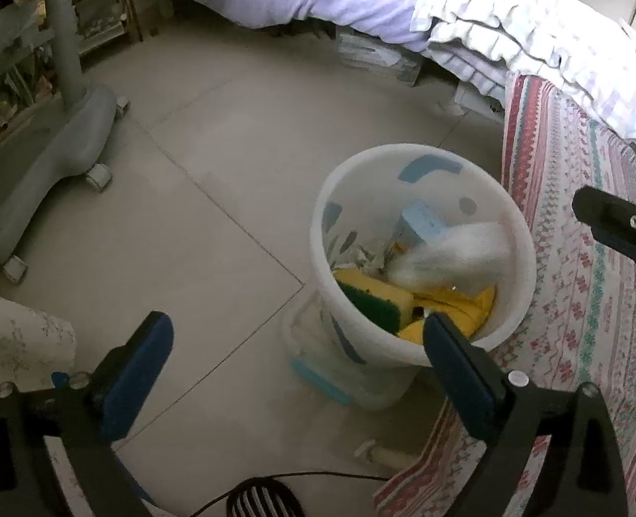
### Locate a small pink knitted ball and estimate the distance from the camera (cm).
not visible

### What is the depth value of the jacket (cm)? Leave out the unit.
not found

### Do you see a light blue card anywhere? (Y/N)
Y

